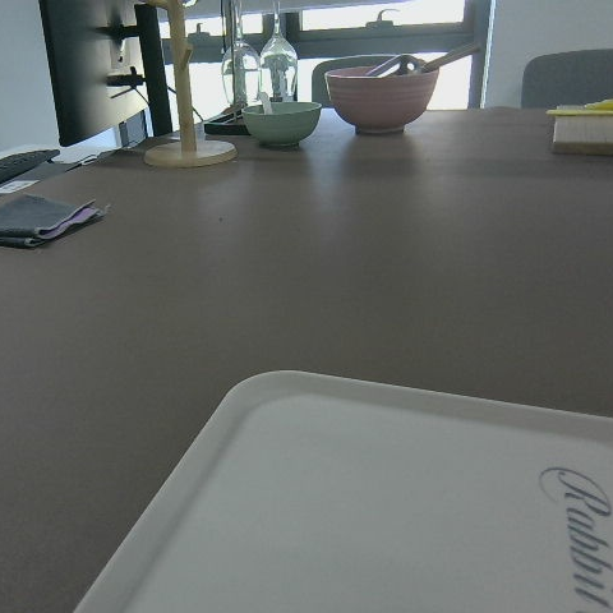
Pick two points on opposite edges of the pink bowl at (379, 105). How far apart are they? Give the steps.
Real size ≈ 16.2 cm
Edges: (330, 97), (426, 103)
Size in pixels = √((426 − 330)² + (103 − 97)²) = 96 px
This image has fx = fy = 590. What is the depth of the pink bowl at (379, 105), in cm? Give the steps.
Depth = focal length × real size / size in pixels = 590 × 16.2 / 96 = 99.6 cm
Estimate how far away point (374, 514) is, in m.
0.257
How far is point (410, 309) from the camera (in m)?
0.430
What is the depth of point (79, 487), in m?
0.288
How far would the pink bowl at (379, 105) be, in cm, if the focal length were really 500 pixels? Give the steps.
Depth = focal length × real size / size in pixels = 500 × 16.2 / 96 = 84.4 cm
